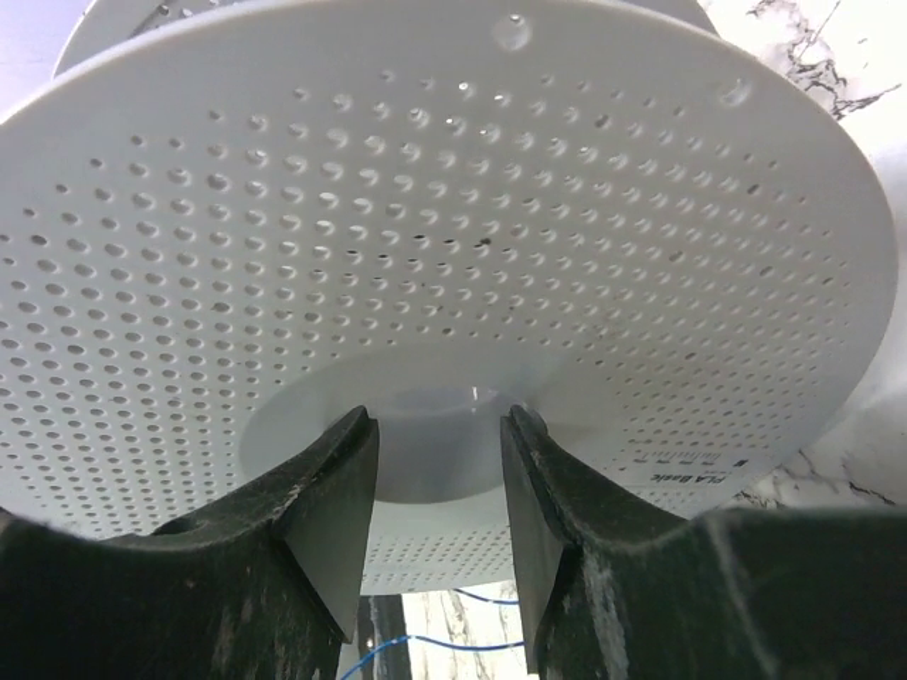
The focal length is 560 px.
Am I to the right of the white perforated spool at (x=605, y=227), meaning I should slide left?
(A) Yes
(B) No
(B) No
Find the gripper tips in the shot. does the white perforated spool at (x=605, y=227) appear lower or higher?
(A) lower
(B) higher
(B) higher
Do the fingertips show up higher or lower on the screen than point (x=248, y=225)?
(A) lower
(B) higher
(A) lower
